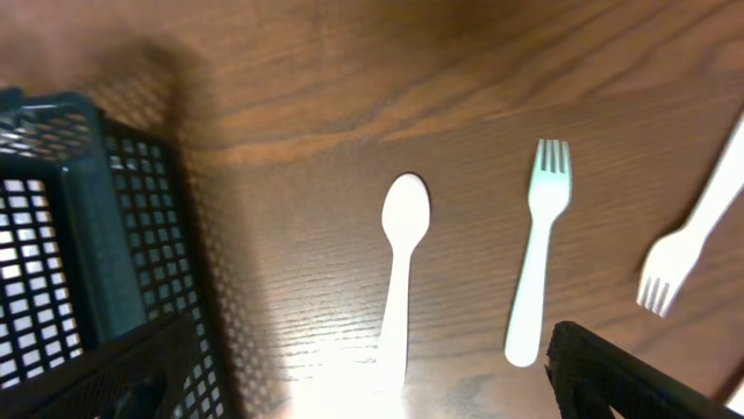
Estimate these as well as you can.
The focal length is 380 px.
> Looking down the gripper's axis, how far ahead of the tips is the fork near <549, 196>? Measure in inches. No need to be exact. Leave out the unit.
6
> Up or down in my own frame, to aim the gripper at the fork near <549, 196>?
down
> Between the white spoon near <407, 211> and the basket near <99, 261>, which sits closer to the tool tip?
white spoon
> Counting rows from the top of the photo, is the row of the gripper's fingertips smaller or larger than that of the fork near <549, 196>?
larger
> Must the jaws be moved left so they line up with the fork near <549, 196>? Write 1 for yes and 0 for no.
0
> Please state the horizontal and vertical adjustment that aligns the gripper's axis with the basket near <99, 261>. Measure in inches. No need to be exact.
9 to the left, 4 down
